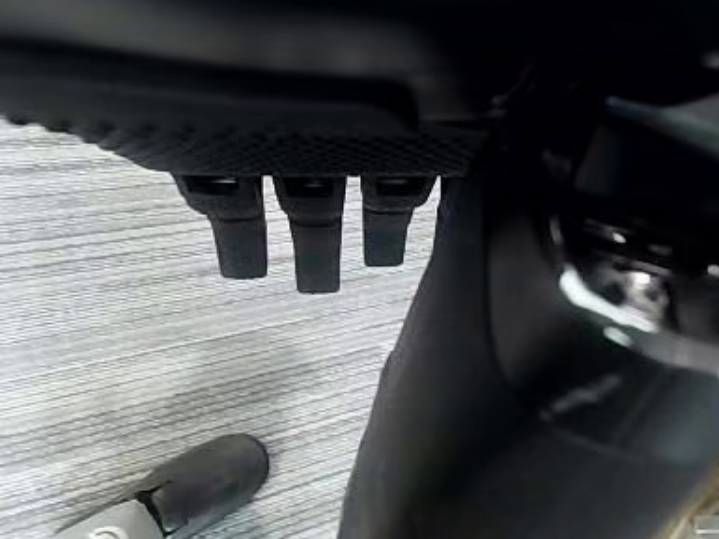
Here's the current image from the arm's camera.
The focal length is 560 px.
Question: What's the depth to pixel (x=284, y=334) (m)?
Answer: 0.62 m

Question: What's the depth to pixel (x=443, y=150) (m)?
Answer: 0.08 m

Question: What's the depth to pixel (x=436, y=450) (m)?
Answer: 0.07 m

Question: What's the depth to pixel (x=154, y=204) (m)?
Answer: 0.61 m

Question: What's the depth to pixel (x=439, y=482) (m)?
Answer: 0.07 m

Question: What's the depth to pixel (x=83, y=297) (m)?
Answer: 0.58 m

